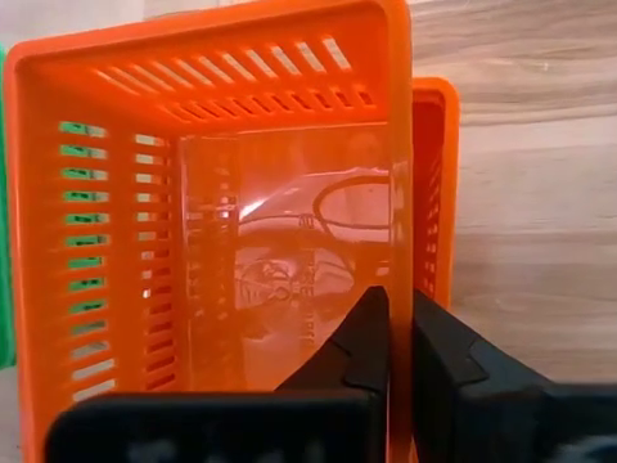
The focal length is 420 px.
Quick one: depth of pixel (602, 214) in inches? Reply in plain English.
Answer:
That's 7 in.
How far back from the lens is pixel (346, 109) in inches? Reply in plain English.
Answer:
Estimated at 6 in.
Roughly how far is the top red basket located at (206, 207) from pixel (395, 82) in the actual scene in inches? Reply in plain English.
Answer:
About 4 in apart.
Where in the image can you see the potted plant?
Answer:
No potted plant in view, so I can't say.
